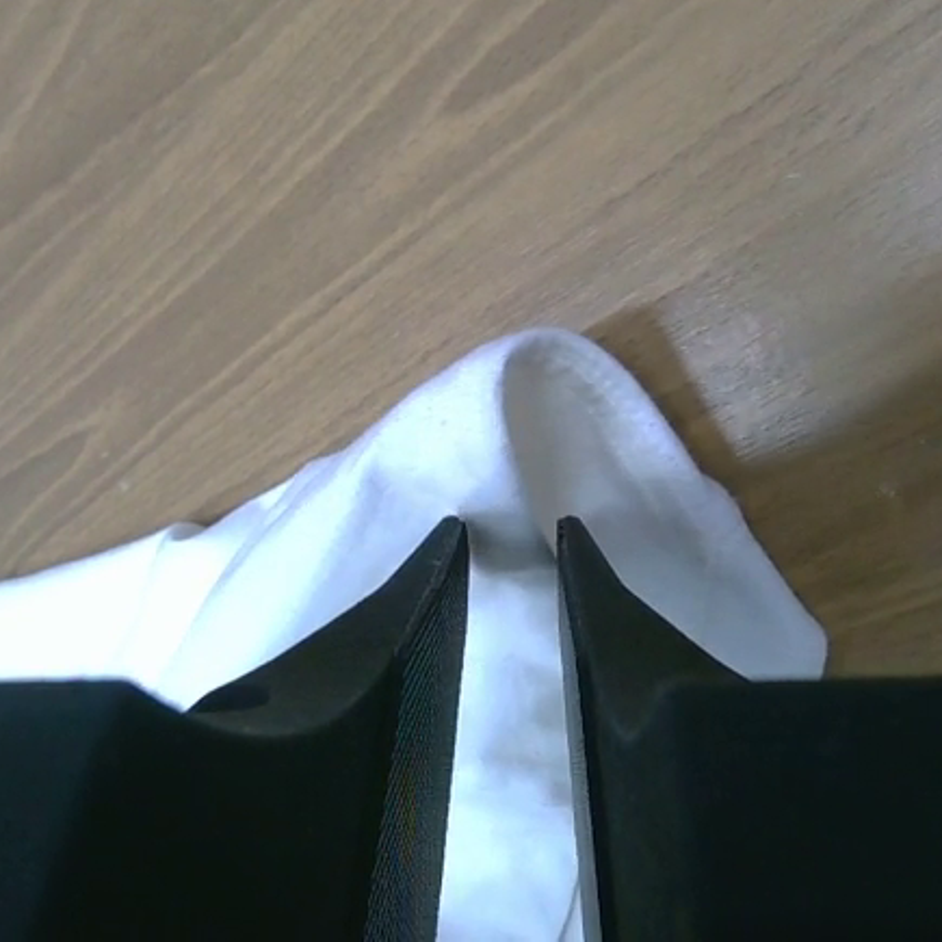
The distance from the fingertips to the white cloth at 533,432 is 2cm.
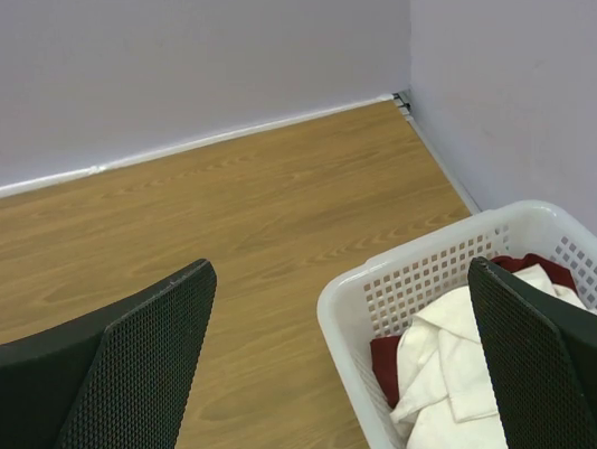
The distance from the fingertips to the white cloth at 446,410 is 26cm.
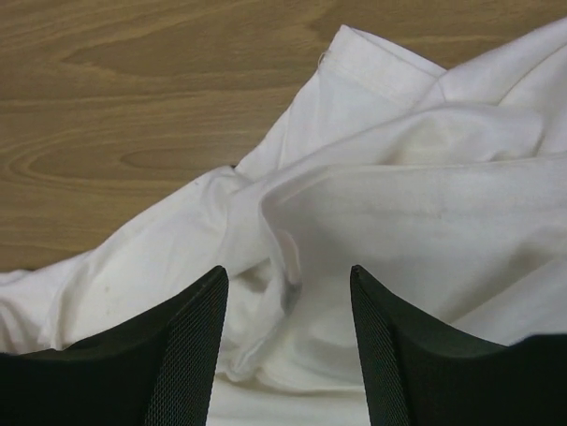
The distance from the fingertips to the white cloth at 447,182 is 8cm.
